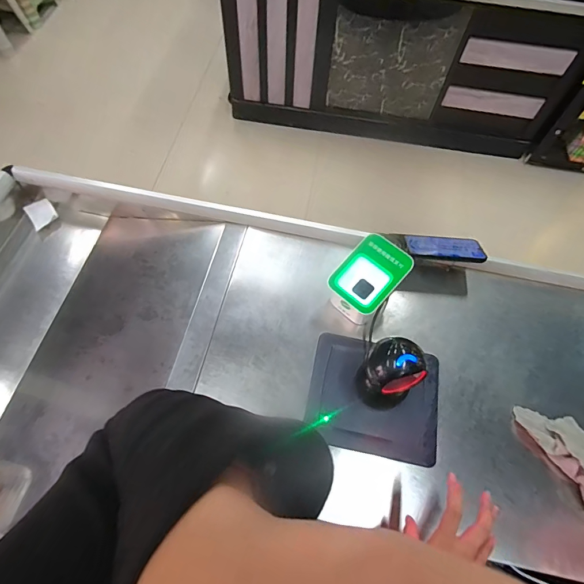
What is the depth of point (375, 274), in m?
0.686
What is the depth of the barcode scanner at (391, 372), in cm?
63.5
